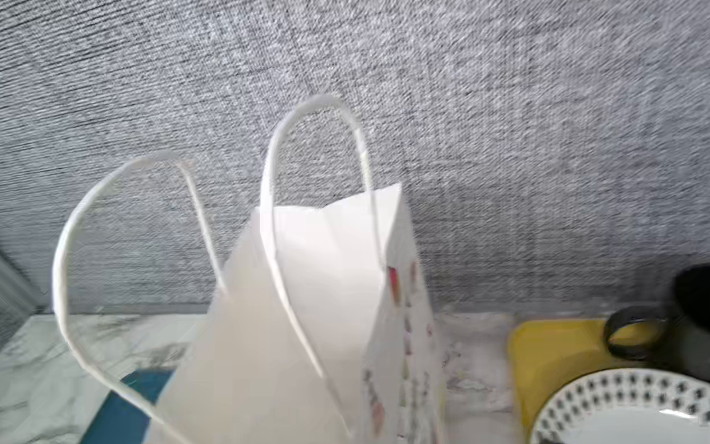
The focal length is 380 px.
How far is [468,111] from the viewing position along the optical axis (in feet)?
1.15

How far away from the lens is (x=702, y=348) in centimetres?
31.9

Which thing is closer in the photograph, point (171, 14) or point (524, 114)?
point (524, 114)

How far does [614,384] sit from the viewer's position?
35.6 cm

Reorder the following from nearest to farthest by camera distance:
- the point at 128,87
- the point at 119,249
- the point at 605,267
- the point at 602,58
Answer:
the point at 602,58, the point at 605,267, the point at 128,87, the point at 119,249

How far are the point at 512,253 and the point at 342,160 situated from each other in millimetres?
205

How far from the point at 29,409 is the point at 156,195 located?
378mm

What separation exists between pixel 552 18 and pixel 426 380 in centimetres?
25.7

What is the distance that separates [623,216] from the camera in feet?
1.19

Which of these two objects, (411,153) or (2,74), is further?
(2,74)

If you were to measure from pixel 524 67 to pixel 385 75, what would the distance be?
0.11 meters

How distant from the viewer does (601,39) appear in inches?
11.55

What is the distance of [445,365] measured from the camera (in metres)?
0.44

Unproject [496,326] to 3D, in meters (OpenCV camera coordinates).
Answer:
(0.171, 0.119, 0.463)

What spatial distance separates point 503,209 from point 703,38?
0.18 metres

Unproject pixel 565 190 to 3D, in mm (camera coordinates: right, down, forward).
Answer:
(196, -26, 366)

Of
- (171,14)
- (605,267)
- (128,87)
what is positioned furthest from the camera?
(128,87)

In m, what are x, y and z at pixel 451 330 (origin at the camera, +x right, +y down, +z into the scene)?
(0.121, 0.128, 0.476)

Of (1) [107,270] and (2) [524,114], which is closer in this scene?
(2) [524,114]

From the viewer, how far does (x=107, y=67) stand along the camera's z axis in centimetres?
42.2

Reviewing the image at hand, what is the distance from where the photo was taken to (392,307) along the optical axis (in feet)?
0.62

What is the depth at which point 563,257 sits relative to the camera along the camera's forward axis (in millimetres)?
403

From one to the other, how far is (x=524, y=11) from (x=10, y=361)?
35.27 inches
